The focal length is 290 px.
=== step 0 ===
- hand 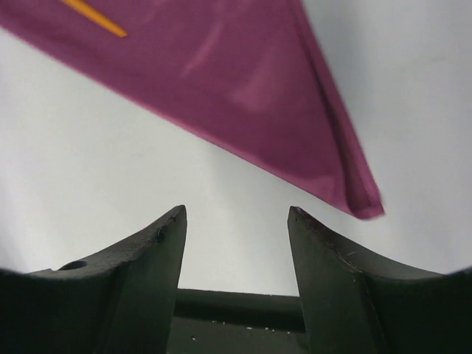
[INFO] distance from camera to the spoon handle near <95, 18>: 0.252 meters
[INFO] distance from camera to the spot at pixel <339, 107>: 0.195 meters
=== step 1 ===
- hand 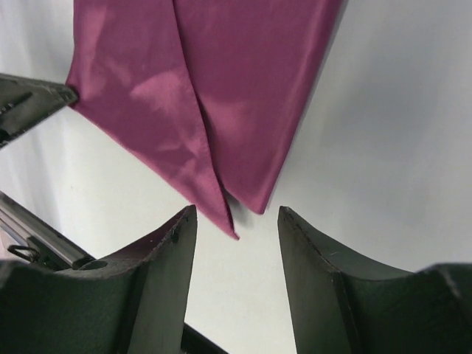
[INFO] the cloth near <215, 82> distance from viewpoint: 0.188 meters
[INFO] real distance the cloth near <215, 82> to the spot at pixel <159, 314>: 0.148 meters
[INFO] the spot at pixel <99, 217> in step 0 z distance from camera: 0.355 meters
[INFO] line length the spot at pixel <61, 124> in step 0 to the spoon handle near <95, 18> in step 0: 0.132 meters
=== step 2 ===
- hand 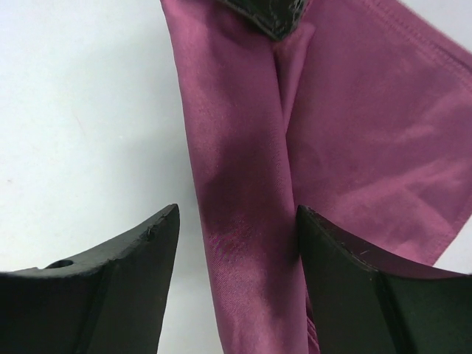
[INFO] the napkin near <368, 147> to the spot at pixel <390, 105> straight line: 0.028 meters
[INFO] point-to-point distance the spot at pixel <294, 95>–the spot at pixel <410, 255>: 0.134 meters
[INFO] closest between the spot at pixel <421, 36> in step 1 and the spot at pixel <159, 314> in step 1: the spot at pixel <159, 314> in step 1
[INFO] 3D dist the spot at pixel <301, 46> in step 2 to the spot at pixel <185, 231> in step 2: 0.126 meters
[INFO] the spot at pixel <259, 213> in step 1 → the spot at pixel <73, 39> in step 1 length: 0.260 meters
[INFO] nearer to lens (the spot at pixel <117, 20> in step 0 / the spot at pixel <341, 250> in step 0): the spot at pixel <341, 250> in step 0
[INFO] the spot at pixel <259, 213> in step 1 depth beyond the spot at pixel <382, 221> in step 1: 0.043 meters
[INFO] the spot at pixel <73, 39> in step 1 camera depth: 0.287 meters
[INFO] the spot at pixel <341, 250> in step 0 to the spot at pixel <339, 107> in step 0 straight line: 0.133 meters
